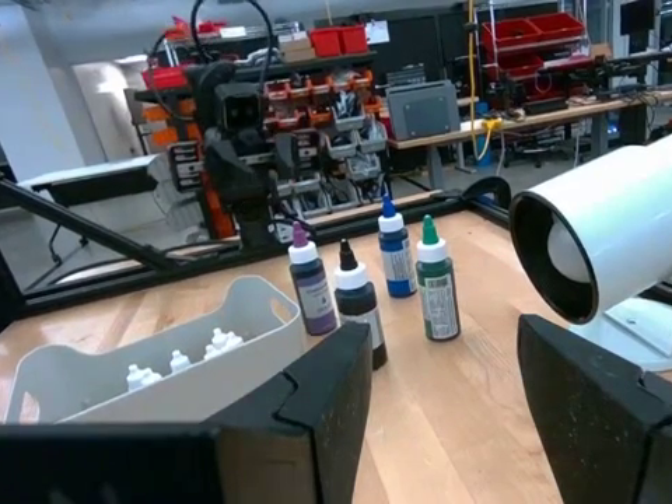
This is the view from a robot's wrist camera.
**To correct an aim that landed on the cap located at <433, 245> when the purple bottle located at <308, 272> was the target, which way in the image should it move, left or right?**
left

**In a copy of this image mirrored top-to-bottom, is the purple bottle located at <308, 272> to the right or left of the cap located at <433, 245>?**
left

